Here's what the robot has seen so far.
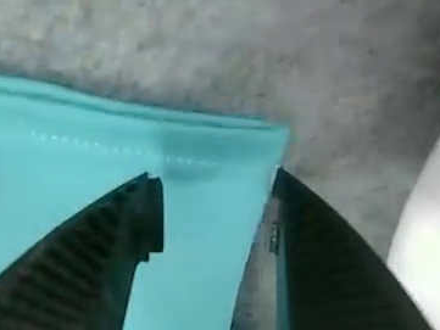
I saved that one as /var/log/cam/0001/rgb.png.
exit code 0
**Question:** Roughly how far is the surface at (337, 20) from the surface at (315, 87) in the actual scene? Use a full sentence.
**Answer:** In the real scene, the surface at (337, 20) and the surface at (315, 87) are separated by 1.6 cm, point to point.

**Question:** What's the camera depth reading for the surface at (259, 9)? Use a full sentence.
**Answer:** The camera is separated from the surface at (259, 9) by 10.3 cm.

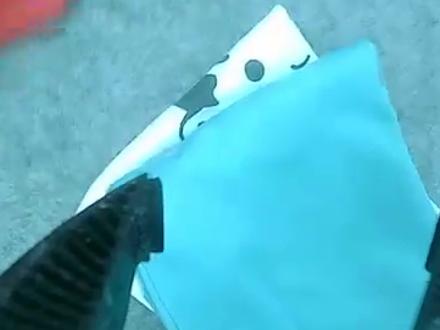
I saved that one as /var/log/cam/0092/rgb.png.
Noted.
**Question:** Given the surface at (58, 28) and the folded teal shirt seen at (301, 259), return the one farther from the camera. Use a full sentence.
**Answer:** In this photo, of the surface at (58, 28) and the folded teal shirt seen at (301, 259), the more distant one is the folded teal shirt seen at (301, 259).

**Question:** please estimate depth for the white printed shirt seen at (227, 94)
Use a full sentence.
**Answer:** The camera is separated from the white printed shirt seen at (227, 94) by 24.5 cm.

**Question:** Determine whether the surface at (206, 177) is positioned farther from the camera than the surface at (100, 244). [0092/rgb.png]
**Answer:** Yes.

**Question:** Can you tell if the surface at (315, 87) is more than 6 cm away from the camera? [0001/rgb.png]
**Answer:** Yes.

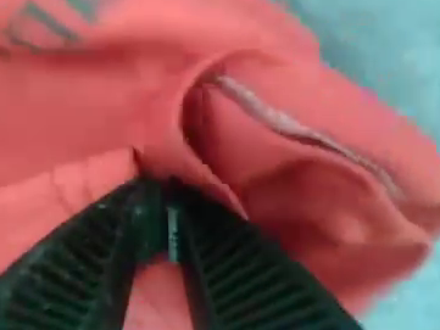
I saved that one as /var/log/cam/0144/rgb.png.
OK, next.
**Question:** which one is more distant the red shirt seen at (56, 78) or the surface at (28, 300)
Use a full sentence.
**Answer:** Looking at the red shirt seen at (56, 78) and the surface at (28, 300), the one further back is the red shirt seen at (56, 78).

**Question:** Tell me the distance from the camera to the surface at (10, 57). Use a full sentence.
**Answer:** The distance between the lens and the surface at (10, 57) is 13.4 cm.

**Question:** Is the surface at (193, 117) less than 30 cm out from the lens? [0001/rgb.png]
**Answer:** Yes.

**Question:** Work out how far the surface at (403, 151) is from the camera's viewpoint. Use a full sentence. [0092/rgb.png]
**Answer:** The image puts the surface at (403, 151) at a depth of 26.5 cm.

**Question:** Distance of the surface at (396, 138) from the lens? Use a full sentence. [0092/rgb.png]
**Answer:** The surface at (396, 138) has a depth from the camera of 26.3 cm.

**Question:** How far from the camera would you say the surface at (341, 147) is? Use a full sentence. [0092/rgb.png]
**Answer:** The surface at (341, 147) lies at roughly 25.8 cm from the camera.

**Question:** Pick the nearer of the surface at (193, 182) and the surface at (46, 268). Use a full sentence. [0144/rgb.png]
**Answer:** Comparing how far the surface at (193, 182) and the surface at (46, 268) are from the camera, the nearer is the surface at (46, 268).

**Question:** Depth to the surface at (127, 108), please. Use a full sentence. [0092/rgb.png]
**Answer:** The surface at (127, 108) lies at roughly 25.3 cm from the camera.

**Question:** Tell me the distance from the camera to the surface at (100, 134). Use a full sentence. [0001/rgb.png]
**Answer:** The surface at (100, 134) has a depth from the camera of 12.2 cm.

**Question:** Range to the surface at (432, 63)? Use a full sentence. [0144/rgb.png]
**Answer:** From the lens, the surface at (432, 63) is about 14.5 cm away.

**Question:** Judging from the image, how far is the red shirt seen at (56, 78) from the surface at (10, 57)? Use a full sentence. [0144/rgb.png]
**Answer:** The red shirt seen at (56, 78) and the surface at (10, 57) are 1.2 cm apart.

